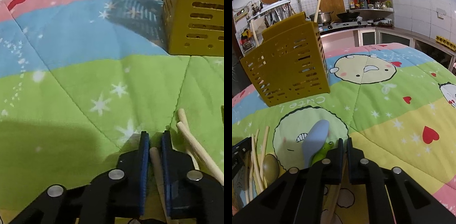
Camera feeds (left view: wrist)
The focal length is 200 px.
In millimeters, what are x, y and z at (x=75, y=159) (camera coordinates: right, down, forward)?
(-25, 31, 126)

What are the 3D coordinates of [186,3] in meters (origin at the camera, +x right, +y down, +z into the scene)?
(0.055, -0.083, 0.125)

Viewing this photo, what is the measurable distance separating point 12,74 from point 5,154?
0.260ft

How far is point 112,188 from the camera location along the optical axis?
73 mm

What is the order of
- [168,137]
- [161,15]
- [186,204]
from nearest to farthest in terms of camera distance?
[186,204] → [168,137] → [161,15]

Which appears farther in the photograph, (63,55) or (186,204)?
(63,55)

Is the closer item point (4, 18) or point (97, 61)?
point (97, 61)

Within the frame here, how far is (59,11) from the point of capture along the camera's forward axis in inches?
8.68

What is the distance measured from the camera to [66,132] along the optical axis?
0.137m

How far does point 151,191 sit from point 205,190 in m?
0.051

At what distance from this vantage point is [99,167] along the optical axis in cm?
12.1

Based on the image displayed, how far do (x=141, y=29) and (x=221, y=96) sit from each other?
10.6 centimetres

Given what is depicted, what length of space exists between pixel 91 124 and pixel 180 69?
0.280 feet

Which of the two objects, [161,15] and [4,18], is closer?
[161,15]

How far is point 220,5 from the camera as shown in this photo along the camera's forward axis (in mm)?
120

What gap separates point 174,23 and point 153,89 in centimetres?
5.8

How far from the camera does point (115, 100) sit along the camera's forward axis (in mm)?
145

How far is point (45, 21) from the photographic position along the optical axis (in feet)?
0.693

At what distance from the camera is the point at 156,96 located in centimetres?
14.3

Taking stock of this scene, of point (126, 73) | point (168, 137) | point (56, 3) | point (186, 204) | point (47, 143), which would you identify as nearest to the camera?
point (186, 204)

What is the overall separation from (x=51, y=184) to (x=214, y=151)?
0.354 feet

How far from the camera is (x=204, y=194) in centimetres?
6.0

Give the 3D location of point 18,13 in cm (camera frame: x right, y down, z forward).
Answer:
(-14.5, -13.4, 23.7)
